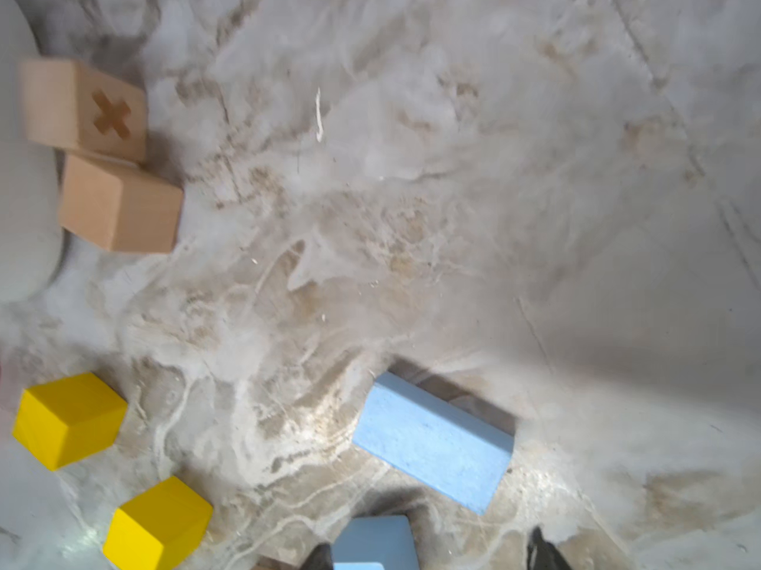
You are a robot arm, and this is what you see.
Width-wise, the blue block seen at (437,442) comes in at 31 mm.
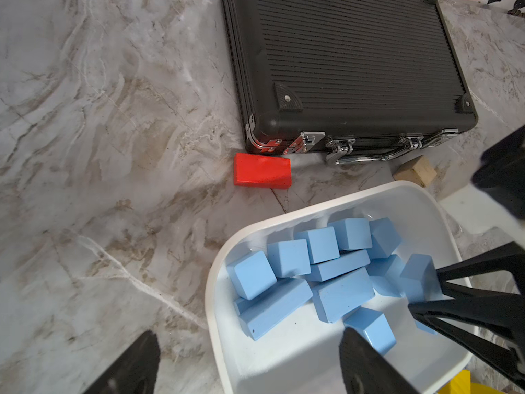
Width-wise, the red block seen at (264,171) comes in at 31 mm.
